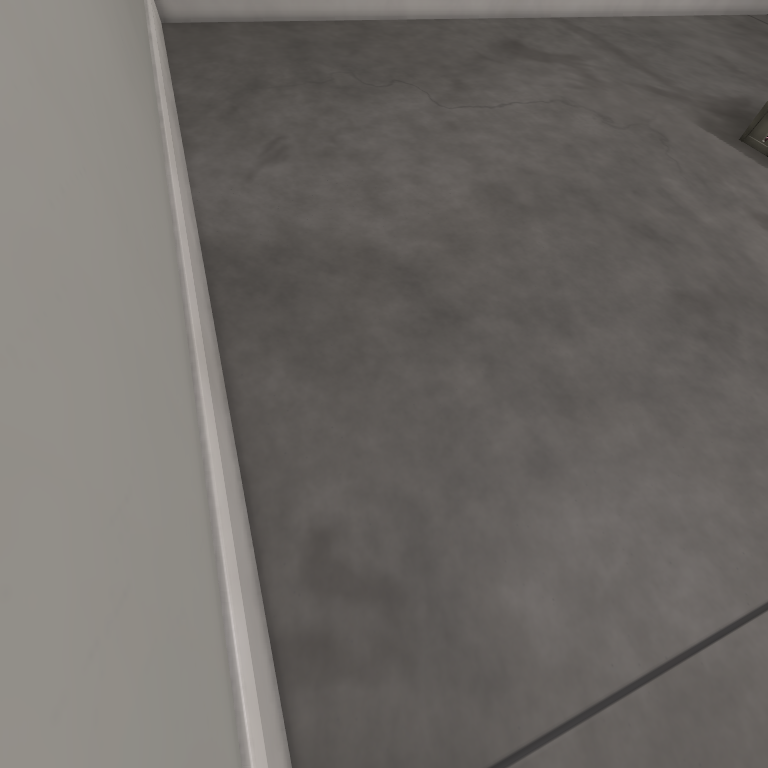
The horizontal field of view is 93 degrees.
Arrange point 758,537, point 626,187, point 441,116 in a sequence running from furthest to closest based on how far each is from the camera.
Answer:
point 441,116
point 626,187
point 758,537

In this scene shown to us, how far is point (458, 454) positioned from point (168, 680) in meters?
0.380

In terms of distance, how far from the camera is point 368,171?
0.826m

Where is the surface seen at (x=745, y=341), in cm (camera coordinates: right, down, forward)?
(65.6, -7.7, 65.5)

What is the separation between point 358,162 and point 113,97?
53.7cm

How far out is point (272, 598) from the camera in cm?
39.6

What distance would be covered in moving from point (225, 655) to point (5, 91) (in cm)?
39.1

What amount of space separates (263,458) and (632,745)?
0.496 m

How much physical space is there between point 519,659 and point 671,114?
1545 mm

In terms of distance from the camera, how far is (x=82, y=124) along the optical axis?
0.291 metres

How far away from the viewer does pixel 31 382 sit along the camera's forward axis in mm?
154

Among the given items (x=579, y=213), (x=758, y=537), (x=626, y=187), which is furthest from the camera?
(x=626, y=187)

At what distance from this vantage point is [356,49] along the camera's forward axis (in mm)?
1171

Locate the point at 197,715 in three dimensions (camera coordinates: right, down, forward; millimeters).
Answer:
(-112, 199, 216)

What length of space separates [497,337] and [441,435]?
212 millimetres

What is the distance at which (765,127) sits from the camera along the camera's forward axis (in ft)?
3.335

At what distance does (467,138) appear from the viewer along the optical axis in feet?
3.087

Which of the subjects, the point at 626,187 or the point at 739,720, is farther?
the point at 626,187

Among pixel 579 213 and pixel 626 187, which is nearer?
pixel 579 213

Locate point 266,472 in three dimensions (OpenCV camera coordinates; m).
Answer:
(-0.151, 0.114, 0.464)

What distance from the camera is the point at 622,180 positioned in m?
0.901

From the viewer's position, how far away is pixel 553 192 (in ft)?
2.780
